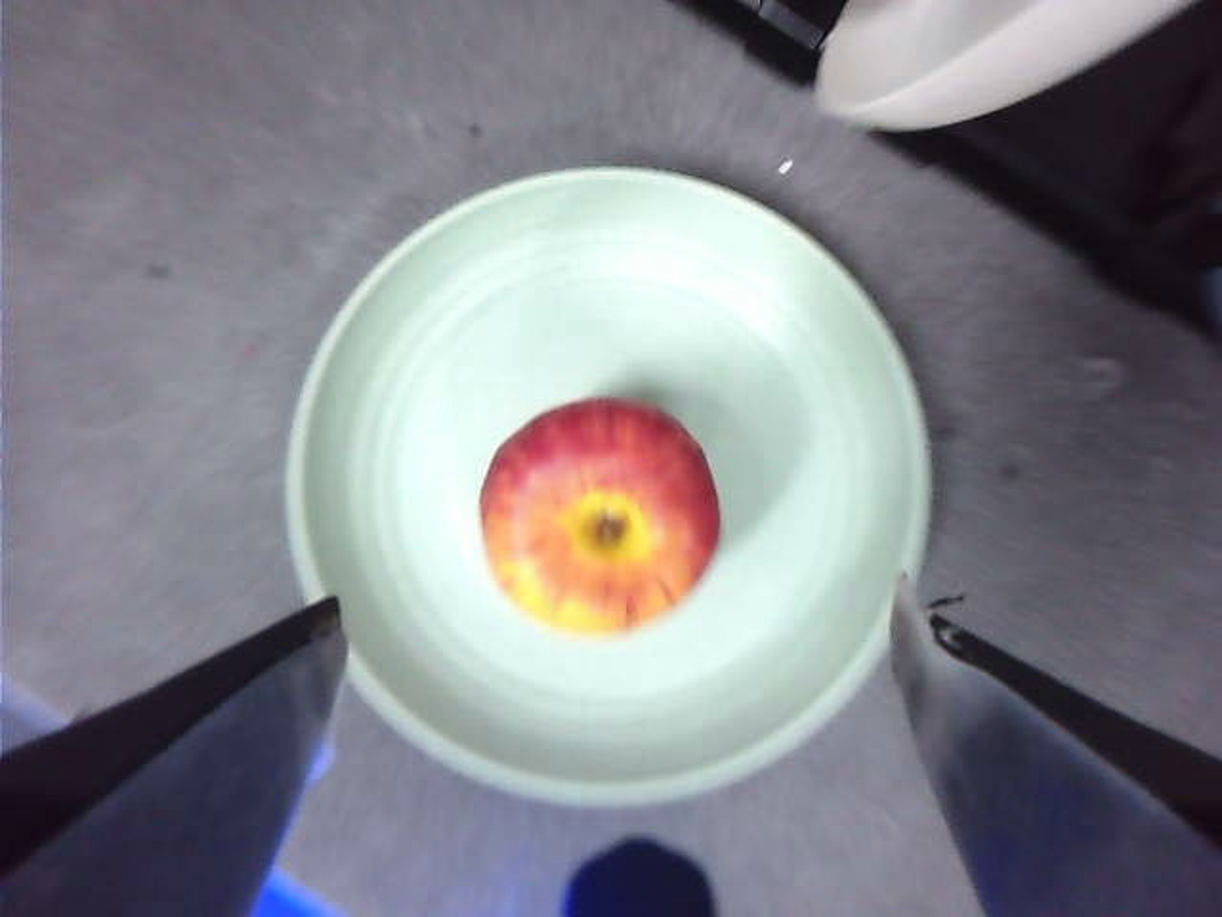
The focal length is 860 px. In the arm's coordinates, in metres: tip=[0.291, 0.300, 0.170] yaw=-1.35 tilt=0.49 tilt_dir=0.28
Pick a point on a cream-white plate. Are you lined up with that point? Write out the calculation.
Cream-white plate: at (974, 46)
Where the gripper would land: (633, 594)
Offset right in the image ~ 0.067 m
Offset up in the image ~ 0.109 m
Image right, in the arm's axes = (cos(yaw), sin(yaw)) = (cos(-1.35), sin(-1.35)) = (0.219, -0.976)
Image up, in the arm's axes = (-sin(yaw), cos(yaw)) = (0.976, 0.219)
Move = offset right * image right + offset up * image up = 0.067 * (0.219, -0.976) + 0.109 * (0.976, 0.219) = (0.121, -0.042) m
Goal = tip + move = (0.291, 0.300) + (0.121, -0.042) = (0.412, 0.258) m
Distance to move = sqrt(0.121**2 + (-0.042)**2) = 0.128 m
Lined up (within 0.02 m)? 0.128 >= 0.02, so no
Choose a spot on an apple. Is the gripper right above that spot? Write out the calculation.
Apple: at (602, 512)
Where the gripper would land: (633, 594)
Offset right in the image ~ -0.009 m
Offset up in the image ~ 0.021 m
Image right, in the arm's axes = (cos(yaw), sin(yaw)) = (cos(-1.35), sin(-1.35)) = (0.219, -0.976)
Image up, in the arm's axes = (-sin(yaw), cos(yaw)) = (0.976, 0.219)
Move = offset right * image right + offset up * image up = -0.009 * (0.219, -0.976) + 0.021 * (0.976, 0.219) = (0.019, 0.013) m
Goal = tip + move = (0.291, 0.300) + (0.019, 0.013) = (0.310, 0.313) m
Distance to move = sqrt(0.019**2 + 0.013**2) = 0.023 m
Lined up (within 0.02 m)? 0.023 >= 0.02, so no
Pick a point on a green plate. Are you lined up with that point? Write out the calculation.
Green plate: at (442, 325)
Where the gripper would land: (633, 594)
Offset right in the image ~ -0.067 m
Offset up in the image ~ 0.087 m
Image right, in the arm's axes = (cos(yaw), sin(yaw)) = (cos(-1.35), sin(-1.35)) = (0.219, -0.976)
Image up, in the arm's axes = (-sin(yaw), cos(yaw)) = (0.976, 0.219)
Move = offset right * image right + offset up * image up = -0.067 * (0.219, -0.976) + 0.087 * (0.976, 0.219) = (0.070, 0.084) m
Goal = tip + move = (0.291, 0.300) + (0.070, 0.084) = (0.361, 0.384) m
Distance to move = sqrt(0.070**2 + 0.084**2) = 0.109 m
Lined up (within 0.02 m)? 0.109 >= 0.02, so no
